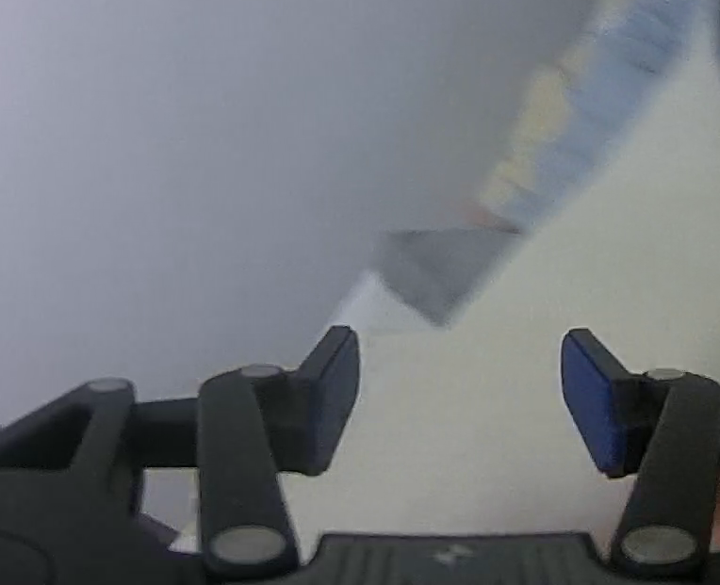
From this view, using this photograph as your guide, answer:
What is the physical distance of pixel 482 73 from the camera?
1.079m

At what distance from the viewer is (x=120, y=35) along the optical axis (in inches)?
42.37

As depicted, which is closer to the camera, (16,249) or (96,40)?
(96,40)

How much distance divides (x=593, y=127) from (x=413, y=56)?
2.312 ft

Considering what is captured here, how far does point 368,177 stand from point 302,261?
0.201 metres

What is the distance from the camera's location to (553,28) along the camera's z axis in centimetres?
103.7

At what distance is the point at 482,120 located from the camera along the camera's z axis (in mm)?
1116

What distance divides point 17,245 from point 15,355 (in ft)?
0.900

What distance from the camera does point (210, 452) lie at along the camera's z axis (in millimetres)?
81

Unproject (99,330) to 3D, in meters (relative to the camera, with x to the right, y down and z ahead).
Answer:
(-0.532, 0.089, 1.358)

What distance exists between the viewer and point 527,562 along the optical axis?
0.059 meters

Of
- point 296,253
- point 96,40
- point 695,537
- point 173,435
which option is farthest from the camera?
point 296,253

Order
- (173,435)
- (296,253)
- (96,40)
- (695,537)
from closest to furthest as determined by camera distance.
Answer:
(695,537), (173,435), (96,40), (296,253)

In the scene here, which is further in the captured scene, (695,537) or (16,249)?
(16,249)

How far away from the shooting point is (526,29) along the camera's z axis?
104.1 centimetres

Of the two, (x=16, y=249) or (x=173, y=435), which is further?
(x=16, y=249)

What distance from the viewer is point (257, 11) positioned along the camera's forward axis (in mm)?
1052

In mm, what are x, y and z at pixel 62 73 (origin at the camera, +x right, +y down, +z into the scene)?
(-535, -361, 1110)

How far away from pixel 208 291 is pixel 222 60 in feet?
1.417

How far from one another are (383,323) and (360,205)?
67.9cm

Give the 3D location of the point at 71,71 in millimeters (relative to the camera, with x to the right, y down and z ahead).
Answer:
(-518, -366, 1109)

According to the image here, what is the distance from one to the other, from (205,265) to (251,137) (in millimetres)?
263

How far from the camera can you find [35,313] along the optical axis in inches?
53.22
